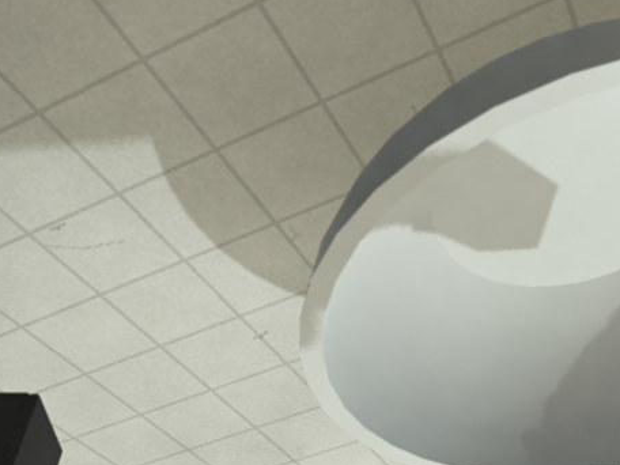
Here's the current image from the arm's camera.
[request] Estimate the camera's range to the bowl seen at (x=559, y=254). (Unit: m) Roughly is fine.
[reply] 0.13 meters
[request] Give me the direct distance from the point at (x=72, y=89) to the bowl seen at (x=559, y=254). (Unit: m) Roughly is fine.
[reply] 0.08 meters
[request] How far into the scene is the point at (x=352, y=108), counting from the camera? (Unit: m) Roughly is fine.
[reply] 0.11 meters
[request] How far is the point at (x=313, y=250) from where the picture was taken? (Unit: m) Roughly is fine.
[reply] 0.13 meters
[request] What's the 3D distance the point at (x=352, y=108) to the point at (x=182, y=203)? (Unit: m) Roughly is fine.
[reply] 0.03 meters
